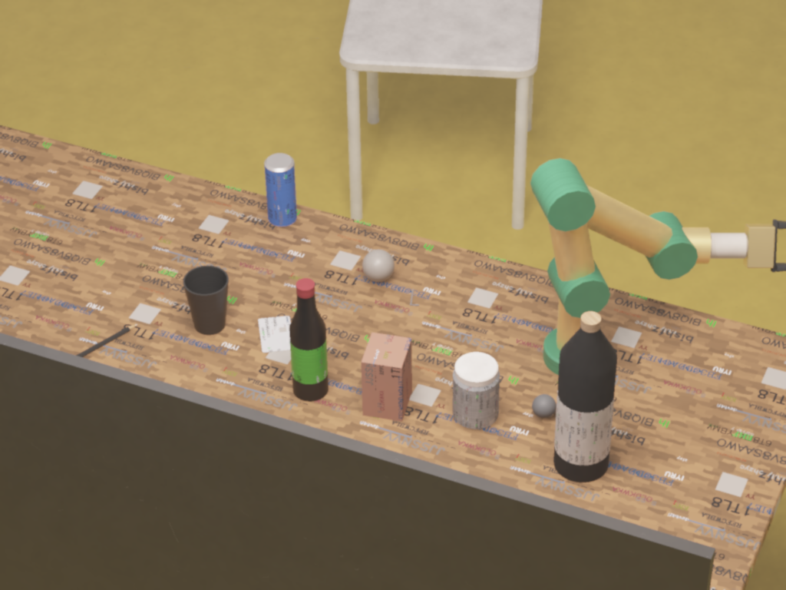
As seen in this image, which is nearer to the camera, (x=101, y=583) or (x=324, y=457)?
(x=324, y=457)

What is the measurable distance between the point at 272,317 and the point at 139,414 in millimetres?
692

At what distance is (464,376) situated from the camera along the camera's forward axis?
3345 millimetres

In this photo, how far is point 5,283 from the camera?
3.696 metres

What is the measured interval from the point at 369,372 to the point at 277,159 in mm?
544

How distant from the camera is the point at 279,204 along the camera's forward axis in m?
3.765

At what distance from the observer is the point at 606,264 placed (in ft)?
15.783

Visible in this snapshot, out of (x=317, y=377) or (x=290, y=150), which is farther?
(x=290, y=150)

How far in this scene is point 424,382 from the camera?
11.467ft

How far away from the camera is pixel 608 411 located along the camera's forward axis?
127.41 inches

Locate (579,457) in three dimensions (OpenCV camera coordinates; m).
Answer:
(0.292, 0.254, 3.283)

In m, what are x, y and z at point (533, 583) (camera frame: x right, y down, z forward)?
(0.191, 0.390, 2.838)

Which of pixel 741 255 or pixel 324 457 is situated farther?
pixel 741 255

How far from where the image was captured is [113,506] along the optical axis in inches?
122.88

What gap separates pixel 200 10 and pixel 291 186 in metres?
1.975

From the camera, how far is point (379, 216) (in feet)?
16.244

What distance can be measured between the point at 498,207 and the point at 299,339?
1670 mm
